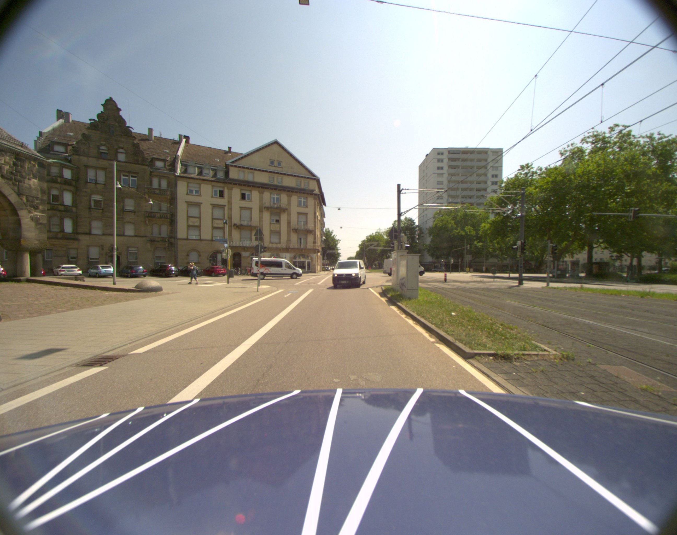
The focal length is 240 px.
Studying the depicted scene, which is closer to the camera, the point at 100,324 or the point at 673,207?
the point at 100,324

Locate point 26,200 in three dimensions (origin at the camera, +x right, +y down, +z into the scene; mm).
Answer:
(-15287, -3394, 11604)

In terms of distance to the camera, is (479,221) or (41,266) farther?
(479,221)

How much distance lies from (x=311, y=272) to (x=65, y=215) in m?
34.9

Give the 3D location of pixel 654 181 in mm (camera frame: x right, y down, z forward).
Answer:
(37015, -10409, 27928)

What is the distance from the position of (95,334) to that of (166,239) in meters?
36.3

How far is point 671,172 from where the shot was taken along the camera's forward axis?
87.3 feet

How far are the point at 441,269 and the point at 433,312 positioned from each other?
68.9 meters

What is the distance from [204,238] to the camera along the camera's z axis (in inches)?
1547

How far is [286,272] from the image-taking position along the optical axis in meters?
28.0

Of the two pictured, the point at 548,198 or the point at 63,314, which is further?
the point at 548,198

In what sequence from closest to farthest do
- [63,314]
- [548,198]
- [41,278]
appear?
1. [63,314]
2. [41,278]
3. [548,198]

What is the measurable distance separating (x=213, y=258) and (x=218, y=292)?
34.1 meters

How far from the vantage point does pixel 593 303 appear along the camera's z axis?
9.81 meters

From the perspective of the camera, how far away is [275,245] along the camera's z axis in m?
43.0

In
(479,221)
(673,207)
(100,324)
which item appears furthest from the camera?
(479,221)

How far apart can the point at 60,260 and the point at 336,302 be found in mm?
42661

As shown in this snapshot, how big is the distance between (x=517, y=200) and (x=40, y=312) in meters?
48.2

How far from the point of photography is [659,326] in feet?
19.8

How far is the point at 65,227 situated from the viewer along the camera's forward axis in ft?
103

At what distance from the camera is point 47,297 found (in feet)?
33.1

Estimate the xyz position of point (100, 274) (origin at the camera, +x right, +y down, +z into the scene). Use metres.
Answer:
(-29.05, 0.52, 28.92)

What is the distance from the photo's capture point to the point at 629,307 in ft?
29.6
